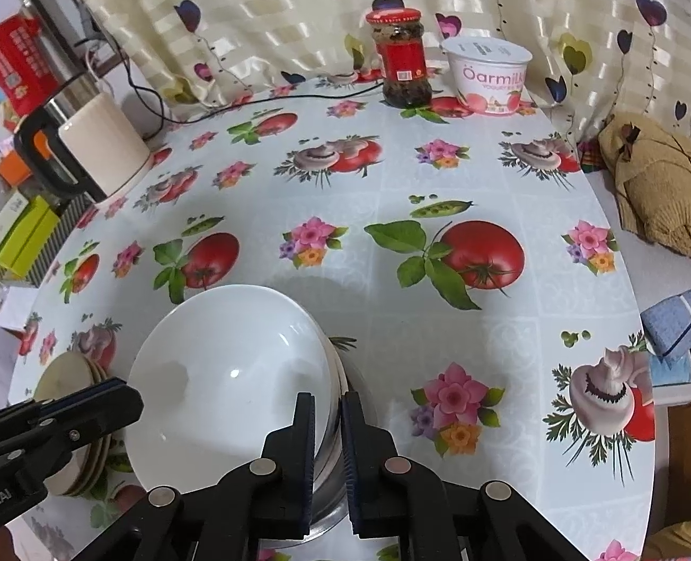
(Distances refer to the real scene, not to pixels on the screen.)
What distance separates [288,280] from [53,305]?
0.405 metres

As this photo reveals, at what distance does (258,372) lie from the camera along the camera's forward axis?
162 millimetres

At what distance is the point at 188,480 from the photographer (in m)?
0.124

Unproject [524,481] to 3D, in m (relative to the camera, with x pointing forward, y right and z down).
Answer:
(0.143, 0.109, 0.113)

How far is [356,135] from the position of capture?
365 millimetres

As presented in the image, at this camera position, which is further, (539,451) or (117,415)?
(539,451)

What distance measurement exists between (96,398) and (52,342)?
0.350 meters

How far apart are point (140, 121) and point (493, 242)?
0.720 m

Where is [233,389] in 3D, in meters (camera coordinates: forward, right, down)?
(0.162, -0.060, 0.058)

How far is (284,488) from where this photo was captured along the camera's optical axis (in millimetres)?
66

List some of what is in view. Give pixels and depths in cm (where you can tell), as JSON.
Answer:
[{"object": "steel bowl", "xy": [327, 514]}, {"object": "white bowls", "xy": [227, 371], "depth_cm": 16.2}]

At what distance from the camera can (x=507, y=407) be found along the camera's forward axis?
0.171m

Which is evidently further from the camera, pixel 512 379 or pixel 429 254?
pixel 429 254

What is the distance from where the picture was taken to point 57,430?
0.263 feet

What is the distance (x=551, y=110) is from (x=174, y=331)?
1.899ft

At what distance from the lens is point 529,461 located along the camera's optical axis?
15.0 centimetres

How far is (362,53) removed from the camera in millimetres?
435

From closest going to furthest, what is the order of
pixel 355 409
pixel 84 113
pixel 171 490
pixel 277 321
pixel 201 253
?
1. pixel 171 490
2. pixel 355 409
3. pixel 277 321
4. pixel 201 253
5. pixel 84 113
